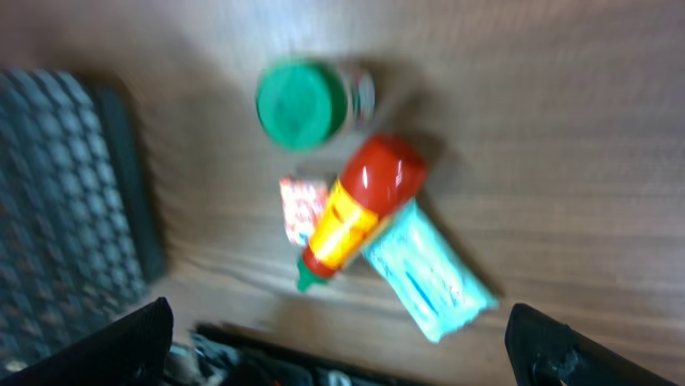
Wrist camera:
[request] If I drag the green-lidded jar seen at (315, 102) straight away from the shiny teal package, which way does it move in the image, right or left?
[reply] left
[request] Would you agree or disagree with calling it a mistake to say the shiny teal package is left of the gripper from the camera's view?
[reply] agree
